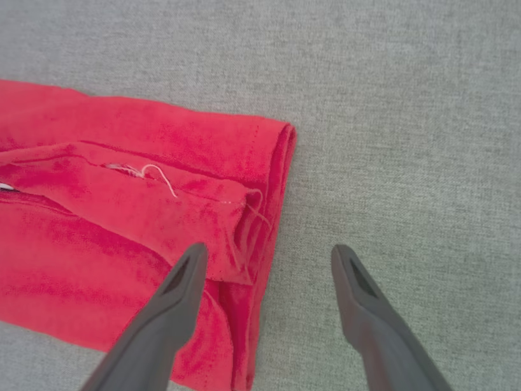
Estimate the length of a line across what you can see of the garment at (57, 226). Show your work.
Physical size: about 13.0 cm
Edges: (42, 332), (78, 92)
Size in pixels = sqrt((78 - 42)^2 + (332 - 92)^2) = 243 px
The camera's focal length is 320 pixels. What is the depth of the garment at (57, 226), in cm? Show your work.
Depth = focal length * physical size / size in pixels = 320 * 13.0 / 243 = 17.1 cm
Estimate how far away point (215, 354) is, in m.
0.138
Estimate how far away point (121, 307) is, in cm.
15.5
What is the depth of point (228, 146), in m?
0.146
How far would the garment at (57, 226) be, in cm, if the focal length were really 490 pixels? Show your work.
Depth = focal length * physical size / size in pixels = 490 * 13.0 / 243 = 26.2 cm
